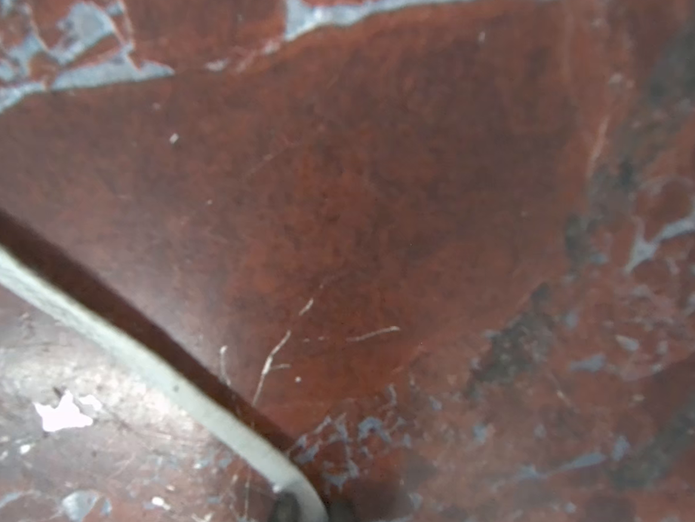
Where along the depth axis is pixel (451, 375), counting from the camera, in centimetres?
about 8.8 cm
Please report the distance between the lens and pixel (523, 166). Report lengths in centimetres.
about 8.1 cm
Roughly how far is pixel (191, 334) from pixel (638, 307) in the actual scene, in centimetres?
about 9.2 cm
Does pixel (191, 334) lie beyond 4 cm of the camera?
yes
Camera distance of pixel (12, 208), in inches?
about 2.9 in
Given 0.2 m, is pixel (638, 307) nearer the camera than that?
yes
